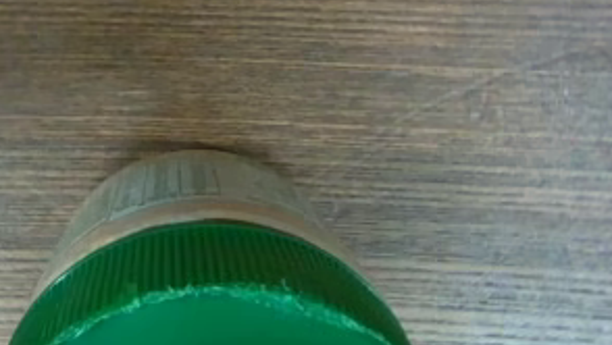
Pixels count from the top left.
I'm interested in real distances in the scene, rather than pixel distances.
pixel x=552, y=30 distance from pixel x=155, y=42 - 9 centimetres.
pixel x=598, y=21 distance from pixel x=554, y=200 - 4 centimetres.
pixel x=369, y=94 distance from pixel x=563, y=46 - 5 centimetres.
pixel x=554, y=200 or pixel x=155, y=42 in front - Pixel x=155, y=42.
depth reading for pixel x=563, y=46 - 17 centimetres.
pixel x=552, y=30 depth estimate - 17 centimetres.
